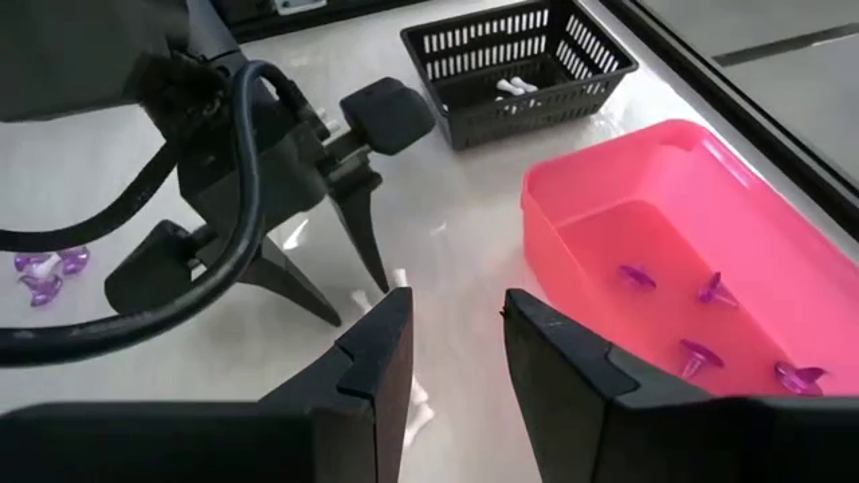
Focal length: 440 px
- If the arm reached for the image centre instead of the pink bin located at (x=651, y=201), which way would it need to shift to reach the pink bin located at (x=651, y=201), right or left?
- right
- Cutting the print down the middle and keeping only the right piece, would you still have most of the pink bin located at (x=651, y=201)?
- yes
